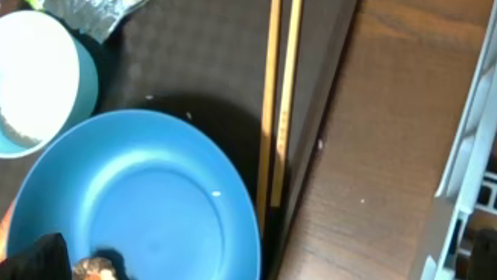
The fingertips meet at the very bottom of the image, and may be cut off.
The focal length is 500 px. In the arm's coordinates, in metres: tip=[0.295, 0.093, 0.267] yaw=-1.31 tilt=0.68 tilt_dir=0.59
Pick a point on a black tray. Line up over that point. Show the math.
Black tray: at (181, 57)
Where the gripper would land: (373, 216)
Offset right in the image ≈ -0.153 m
Offset up in the image ≈ 0.127 m
Image right, in the arm's axes = (cos(yaw), sin(yaw)) = (cos(-1.31), sin(-1.31)) = (0.258, -0.966)
Image up, in the arm's axes = (-sin(yaw), cos(yaw)) = (0.966, 0.258)
Move = offset right · image right + offset up · image up = -0.153 · (0.258, -0.966) + 0.127 · (0.966, 0.258) = (0.083, 0.181) m
New position = tip + move = (0.295, 0.093) + (0.083, 0.181) = (0.378, 0.274) m
Length of the move = √(0.083² + 0.181²) = 0.199 m
Already lined up (within 0.02 m)? 0.199 ≥ 0.02, so no
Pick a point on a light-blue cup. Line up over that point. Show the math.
Light-blue cup: at (25, 45)
Where the gripper would land: (373, 216)
Offset right in the image ≈ -0.292 m
Offset up in the image ≈ 0.141 m
Image right, in the arm's axes = (cos(yaw), sin(yaw)) = (cos(-1.31), sin(-1.31)) = (0.258, -0.966)
Image up, in the arm's axes = (-sin(yaw), cos(yaw)) = (0.966, 0.258)
Move = offset right · image right + offset up · image up = -0.292 · (0.258, -0.966) + 0.141 · (0.966, 0.258) = (0.061, 0.318) m
New position = tip + move = (0.295, 0.093) + (0.061, 0.318) = (0.356, 0.411) m
Length of the move = √(0.061² + 0.318²) = 0.324 m
Already lined up (within 0.02 m)? 0.324 ≥ 0.02, so no
